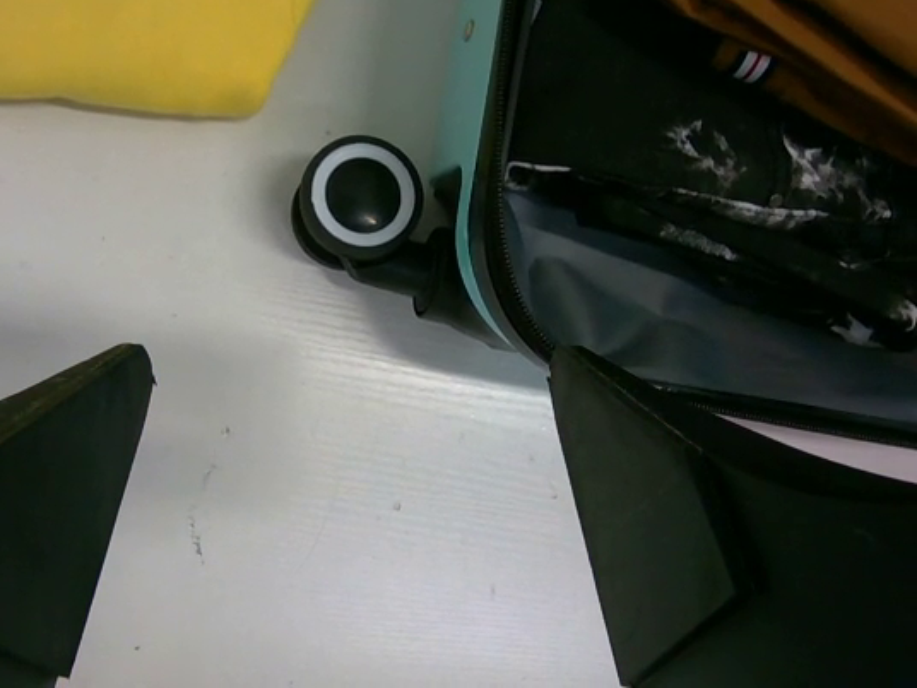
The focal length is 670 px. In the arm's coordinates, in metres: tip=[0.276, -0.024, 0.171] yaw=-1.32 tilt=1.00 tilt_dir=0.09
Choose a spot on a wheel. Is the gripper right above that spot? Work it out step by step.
Wheel: at (360, 195)
Where the gripper would land: (279, 355)
Error right in the picture ≈ 0.030 m
Error up in the picture ≈ 0.068 m
Picture right, in the arm's axes = (cos(yaw), sin(yaw)) = (cos(-1.32), sin(-1.32)) = (0.248, -0.969)
Picture up, in the arm's axes = (-sin(yaw), cos(yaw)) = (0.969, 0.248)
Move = error right * picture right + error up * picture up = 0.030 * (0.248, -0.969) + 0.068 * (0.969, 0.248) = (0.073, -0.012) m
Target = tip + move = (0.276, -0.024) + (0.073, -0.012) = (0.349, -0.036) m
Length of the move = sqrt(0.073^2 + (-0.012)^2) = 0.074 m
Lined up (within 0.02 m)? 0.074 >= 0.02, so no
